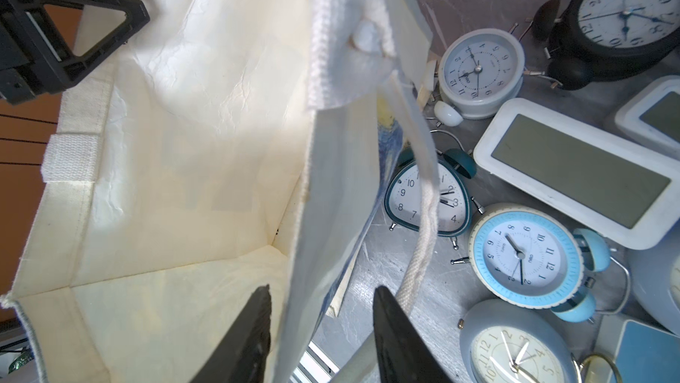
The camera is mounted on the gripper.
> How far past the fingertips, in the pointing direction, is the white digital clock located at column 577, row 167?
roughly 13.2 centimetres
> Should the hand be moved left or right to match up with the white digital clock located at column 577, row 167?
right
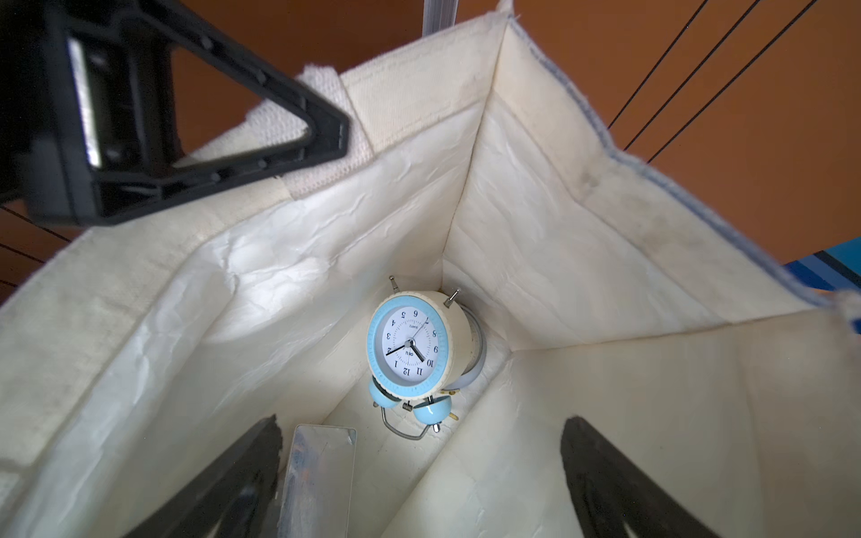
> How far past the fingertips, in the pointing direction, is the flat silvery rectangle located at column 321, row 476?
roughly 9.8 centimetres
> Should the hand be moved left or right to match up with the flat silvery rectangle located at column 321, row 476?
left
